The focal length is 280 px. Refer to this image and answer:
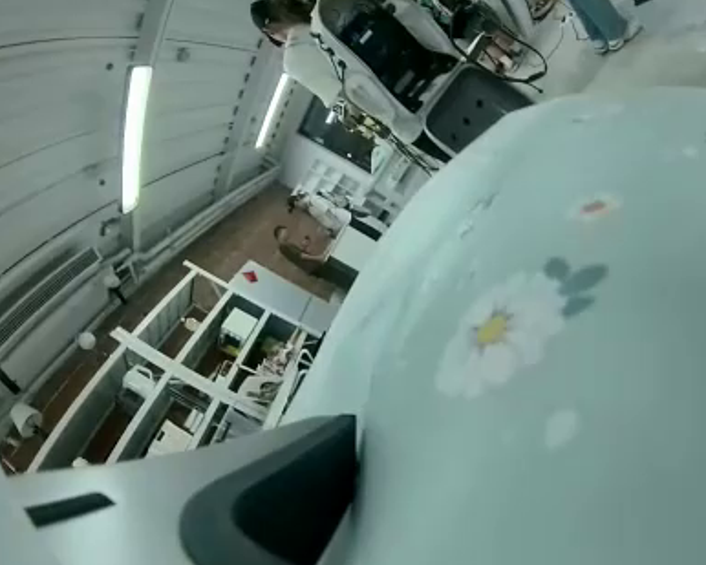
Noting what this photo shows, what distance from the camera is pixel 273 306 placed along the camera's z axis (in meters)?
2.726

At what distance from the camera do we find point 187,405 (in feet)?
7.229

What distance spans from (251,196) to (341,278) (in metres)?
2.599

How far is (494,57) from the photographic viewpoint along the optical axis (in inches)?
98.14

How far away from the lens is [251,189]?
4.548 meters

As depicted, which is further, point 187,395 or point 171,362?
point 187,395

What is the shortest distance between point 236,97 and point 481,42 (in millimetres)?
3121

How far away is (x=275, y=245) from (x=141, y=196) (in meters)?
2.089

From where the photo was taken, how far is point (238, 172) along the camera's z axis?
14.455ft

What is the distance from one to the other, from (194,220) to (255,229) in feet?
3.804

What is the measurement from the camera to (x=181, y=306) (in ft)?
8.595

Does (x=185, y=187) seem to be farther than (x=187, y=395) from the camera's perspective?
Yes

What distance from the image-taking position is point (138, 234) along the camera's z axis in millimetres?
2509

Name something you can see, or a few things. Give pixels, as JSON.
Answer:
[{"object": "cloth", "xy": [635, 399]}]

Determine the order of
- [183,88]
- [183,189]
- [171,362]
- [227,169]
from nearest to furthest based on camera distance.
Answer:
1. [171,362]
2. [183,88]
3. [183,189]
4. [227,169]

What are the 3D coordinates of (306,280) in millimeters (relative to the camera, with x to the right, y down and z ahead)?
(-697, -27, 4065)

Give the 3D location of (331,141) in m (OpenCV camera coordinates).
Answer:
(-0.395, -2.581, 4.699)

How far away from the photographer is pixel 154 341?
231.0cm
